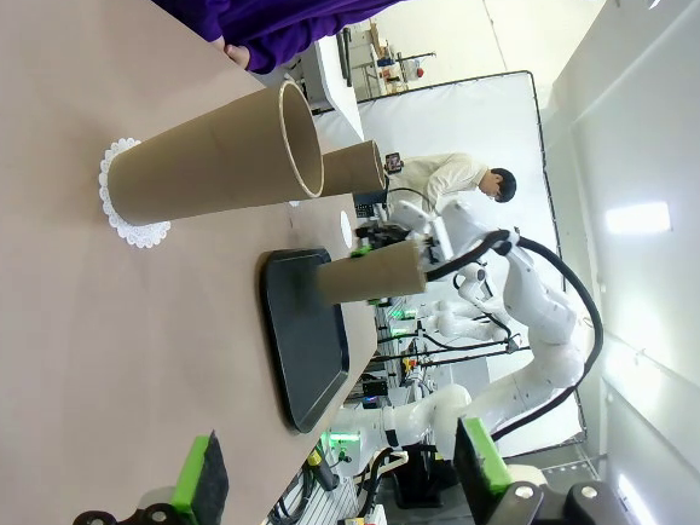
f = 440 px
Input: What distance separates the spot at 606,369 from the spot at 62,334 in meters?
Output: My estimate is 4.26 meters.
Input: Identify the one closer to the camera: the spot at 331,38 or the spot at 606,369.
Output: The nearer one is the spot at 331,38.
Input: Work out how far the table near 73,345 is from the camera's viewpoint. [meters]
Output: 0.25 meters from the camera.
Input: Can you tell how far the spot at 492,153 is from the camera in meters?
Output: 3.52 meters.
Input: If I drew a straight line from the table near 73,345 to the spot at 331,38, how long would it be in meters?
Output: Best guess: 1.57 meters.
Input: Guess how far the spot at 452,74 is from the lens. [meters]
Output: Its depth is about 4.75 meters.
